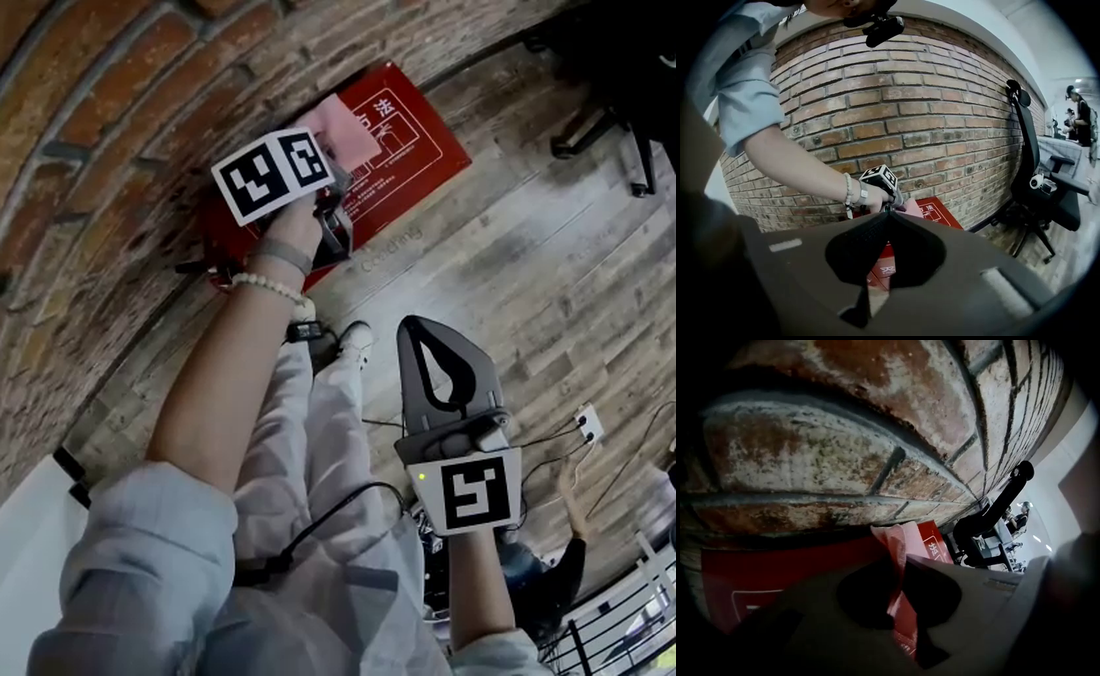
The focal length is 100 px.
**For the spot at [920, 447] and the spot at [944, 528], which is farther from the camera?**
The spot at [944, 528]

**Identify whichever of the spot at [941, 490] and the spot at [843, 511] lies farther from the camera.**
The spot at [941, 490]

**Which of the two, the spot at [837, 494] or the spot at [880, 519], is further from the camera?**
The spot at [880, 519]

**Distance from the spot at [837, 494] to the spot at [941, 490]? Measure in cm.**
~14.6 cm

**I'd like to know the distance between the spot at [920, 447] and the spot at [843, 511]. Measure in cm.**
~8.7 cm

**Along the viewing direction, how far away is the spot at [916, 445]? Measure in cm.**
~6.1 cm

